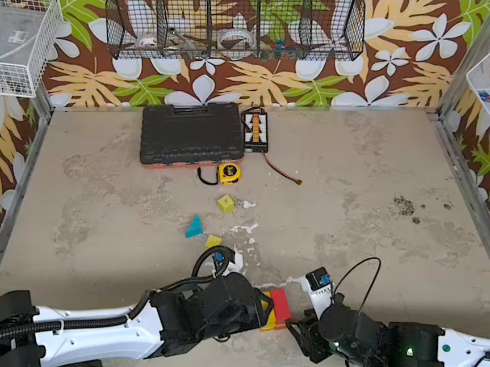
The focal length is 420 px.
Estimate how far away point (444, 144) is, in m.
1.181
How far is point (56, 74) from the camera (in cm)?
115.7
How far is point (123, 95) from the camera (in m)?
1.239
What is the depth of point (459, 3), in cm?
100.6
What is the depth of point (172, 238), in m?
0.971
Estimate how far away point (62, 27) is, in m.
1.045
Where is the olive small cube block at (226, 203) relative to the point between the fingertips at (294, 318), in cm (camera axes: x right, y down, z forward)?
-13.0, -19.9, 18.8
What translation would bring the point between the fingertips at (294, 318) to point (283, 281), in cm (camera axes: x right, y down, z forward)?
-0.7, -4.1, 9.9
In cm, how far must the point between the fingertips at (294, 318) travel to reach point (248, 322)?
14.0
